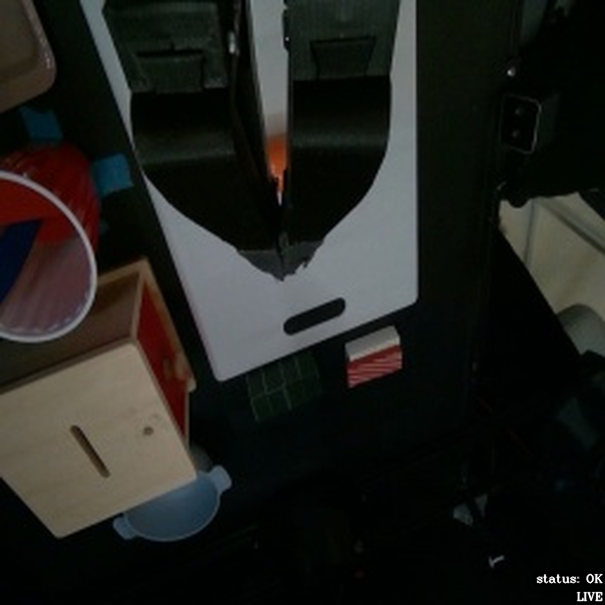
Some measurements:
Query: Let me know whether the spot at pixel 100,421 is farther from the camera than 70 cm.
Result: No
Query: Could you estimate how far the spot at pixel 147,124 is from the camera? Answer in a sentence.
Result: I'd estimate 7.0 cm.
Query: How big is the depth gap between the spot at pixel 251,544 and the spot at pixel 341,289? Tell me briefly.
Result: Approximately 19.1 cm.
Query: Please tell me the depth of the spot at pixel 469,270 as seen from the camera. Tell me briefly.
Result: Roughly 54.8 cm.
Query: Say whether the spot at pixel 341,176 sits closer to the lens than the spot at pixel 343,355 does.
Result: Yes
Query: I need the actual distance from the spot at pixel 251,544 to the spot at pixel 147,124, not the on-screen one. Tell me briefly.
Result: About 72.2 cm, straight-line.
